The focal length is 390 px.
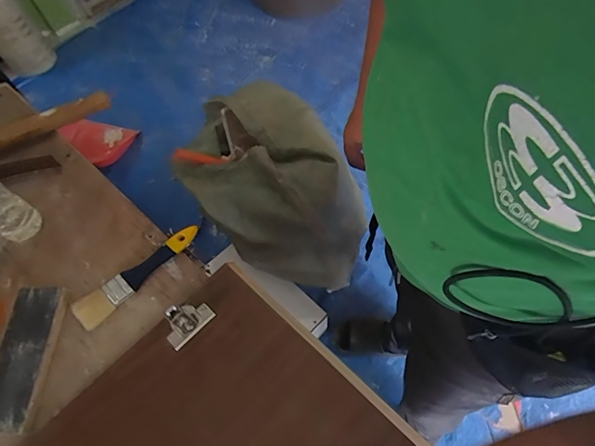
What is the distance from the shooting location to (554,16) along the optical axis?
0.164 m

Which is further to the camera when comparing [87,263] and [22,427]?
[87,263]

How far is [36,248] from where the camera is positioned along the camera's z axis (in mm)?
595

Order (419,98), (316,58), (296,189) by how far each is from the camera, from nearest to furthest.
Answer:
(419,98)
(296,189)
(316,58)

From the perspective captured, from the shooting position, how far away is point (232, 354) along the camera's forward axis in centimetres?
47.4

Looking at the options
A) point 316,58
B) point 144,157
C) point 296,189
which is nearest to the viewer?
point 296,189

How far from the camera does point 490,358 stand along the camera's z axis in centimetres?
45.7

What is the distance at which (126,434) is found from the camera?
43.4 centimetres

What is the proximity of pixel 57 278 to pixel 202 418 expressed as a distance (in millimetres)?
285

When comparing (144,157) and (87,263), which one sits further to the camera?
(144,157)

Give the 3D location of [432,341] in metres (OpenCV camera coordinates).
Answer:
(0.193, 0.169, 0.540)

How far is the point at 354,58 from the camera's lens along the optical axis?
1831 millimetres

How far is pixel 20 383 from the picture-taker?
1.583 feet

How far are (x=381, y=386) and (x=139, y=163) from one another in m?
1.235

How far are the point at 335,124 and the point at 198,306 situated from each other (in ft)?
4.465

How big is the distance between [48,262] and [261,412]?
370 mm

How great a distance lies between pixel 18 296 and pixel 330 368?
0.414m

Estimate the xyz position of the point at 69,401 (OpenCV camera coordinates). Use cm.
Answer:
(-27.1, 21.5, 47.8)

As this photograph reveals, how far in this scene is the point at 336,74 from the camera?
5.897 ft

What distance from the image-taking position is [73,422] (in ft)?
1.471

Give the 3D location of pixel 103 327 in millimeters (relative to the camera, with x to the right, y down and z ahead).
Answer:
(-249, 136, 519)

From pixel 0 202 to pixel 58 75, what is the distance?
162.1cm

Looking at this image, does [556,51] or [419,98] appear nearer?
[556,51]
